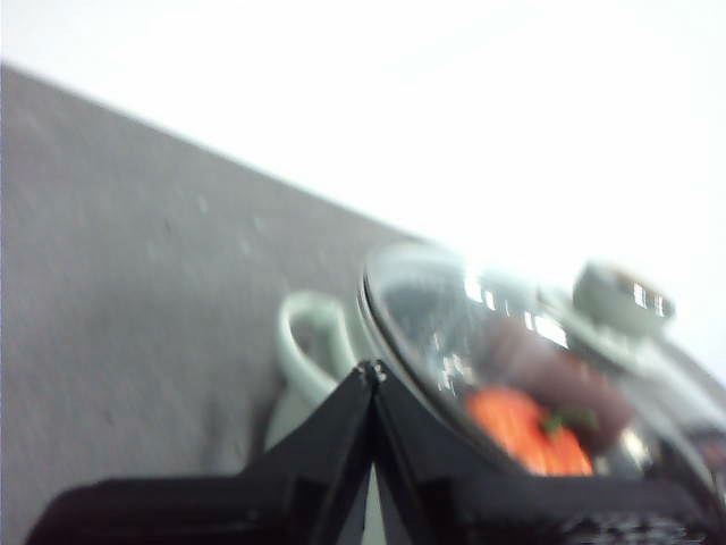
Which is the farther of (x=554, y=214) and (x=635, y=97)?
(x=554, y=214)

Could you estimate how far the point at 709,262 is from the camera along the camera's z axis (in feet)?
3.46

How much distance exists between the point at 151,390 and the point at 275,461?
0.27m

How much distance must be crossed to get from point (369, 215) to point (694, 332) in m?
0.82

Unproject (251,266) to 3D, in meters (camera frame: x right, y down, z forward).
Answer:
(-0.124, -0.007, 0.530)

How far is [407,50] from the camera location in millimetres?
720

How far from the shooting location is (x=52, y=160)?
518 millimetres

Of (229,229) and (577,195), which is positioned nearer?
(229,229)

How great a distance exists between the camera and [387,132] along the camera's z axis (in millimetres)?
776

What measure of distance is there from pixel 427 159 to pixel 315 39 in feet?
0.80

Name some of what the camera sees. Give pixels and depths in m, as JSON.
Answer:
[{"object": "pumpkin", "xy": [524, 428], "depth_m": 0.282}]

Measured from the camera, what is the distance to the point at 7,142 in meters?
0.51

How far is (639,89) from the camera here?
825 mm

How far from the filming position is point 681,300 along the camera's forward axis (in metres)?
1.09

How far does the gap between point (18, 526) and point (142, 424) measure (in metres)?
0.08

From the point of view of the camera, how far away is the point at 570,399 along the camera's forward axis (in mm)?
311

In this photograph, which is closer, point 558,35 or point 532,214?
point 558,35

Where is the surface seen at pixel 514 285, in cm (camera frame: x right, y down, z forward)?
(9.9, 0.9, 35.7)
